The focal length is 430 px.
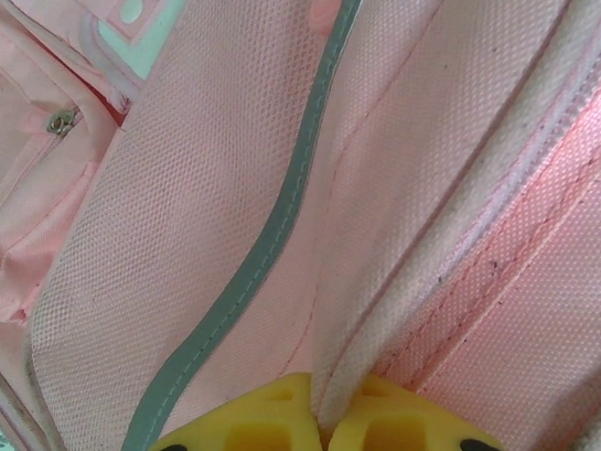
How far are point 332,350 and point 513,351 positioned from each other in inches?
1.41

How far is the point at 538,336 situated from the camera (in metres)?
0.079

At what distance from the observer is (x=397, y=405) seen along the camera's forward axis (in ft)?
0.243

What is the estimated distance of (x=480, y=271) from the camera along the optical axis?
0.078m

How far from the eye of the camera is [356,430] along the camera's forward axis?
0.067 m

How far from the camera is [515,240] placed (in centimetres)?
7.7

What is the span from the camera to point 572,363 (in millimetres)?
76

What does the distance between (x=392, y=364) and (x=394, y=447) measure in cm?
1.6

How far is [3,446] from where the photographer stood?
0.988 ft

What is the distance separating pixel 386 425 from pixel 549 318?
0.038 meters

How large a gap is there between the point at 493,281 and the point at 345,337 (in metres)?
0.030

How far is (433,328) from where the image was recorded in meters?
0.080

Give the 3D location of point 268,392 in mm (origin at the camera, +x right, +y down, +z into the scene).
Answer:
(-6, 31, 80)

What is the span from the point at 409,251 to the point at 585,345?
0.127 ft

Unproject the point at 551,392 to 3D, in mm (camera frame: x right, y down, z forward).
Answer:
(47, 31, 77)

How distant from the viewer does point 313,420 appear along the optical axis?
0.070 m

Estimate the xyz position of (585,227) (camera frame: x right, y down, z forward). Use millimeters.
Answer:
(53, 0, 78)
